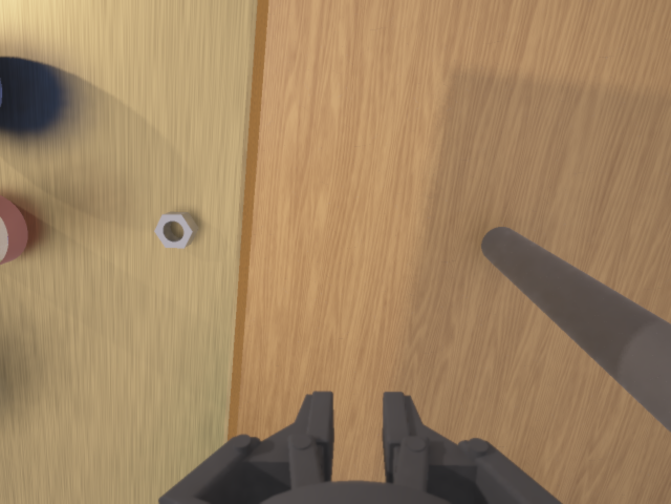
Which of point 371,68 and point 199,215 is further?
point 371,68

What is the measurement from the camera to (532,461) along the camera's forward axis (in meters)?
1.18

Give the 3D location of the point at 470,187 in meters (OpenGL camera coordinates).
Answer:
(0.315, 0.151, -1.005)

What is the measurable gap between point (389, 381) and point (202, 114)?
102.3cm

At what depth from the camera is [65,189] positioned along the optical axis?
252mm

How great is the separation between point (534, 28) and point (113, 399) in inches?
40.28

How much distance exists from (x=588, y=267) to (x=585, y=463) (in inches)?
22.06

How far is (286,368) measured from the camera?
45.35 inches

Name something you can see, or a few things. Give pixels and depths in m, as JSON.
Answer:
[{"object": "nut", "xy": [168, 234], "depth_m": 0.250}]

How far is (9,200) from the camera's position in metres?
0.26

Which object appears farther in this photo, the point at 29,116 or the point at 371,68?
the point at 371,68

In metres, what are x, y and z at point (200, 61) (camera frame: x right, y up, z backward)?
(-0.072, 0.102, -0.230)

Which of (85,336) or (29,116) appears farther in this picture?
(85,336)

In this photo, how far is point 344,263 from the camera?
1069mm

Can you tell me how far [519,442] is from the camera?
1168 millimetres

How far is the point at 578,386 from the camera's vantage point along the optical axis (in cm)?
111.6

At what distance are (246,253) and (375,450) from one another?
109.2cm

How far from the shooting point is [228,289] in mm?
262
